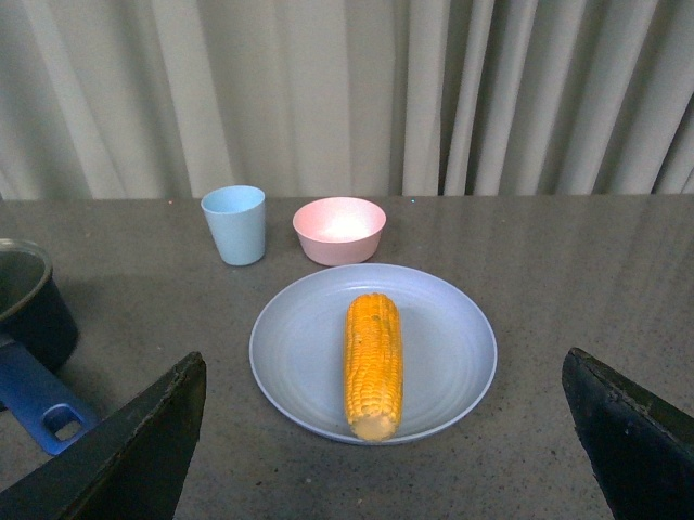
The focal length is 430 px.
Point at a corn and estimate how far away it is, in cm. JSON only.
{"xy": [372, 324], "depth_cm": 37.4}
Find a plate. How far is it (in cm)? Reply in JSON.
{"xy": [449, 343], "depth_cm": 41.7}
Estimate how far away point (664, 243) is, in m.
0.589
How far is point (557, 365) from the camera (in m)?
0.406
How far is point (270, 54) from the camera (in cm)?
61.0
